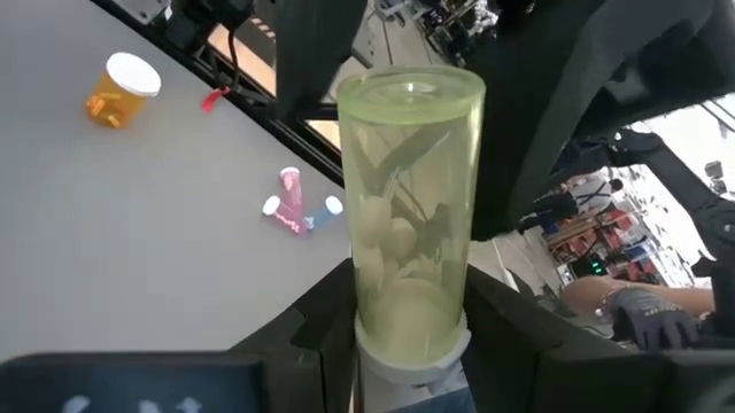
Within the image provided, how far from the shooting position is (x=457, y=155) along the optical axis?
0.067 m

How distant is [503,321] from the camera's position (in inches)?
2.72

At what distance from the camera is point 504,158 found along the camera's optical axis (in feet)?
0.281

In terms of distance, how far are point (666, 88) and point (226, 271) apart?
0.387 meters

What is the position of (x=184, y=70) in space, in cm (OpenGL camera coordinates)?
(-25.0, 18.7, -49.4)

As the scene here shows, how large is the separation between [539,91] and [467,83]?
0.094 ft

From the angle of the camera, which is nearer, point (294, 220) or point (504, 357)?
point (504, 357)

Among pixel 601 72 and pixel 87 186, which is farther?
pixel 87 186

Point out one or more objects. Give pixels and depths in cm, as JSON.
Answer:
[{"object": "yellowish medicine bottle", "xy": [415, 196], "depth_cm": 7.0}]

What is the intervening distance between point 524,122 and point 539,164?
12mm

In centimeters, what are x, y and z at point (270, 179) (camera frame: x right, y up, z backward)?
(-14.1, 4.3, -52.3)

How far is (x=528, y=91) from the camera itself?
0.294 feet

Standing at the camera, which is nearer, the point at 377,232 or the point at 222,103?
the point at 377,232

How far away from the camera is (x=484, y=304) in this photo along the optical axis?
7.7 centimetres

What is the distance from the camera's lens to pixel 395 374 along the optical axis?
0.082 meters

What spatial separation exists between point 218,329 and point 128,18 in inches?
15.41

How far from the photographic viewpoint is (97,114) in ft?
1.190

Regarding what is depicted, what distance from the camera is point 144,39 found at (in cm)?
46.4
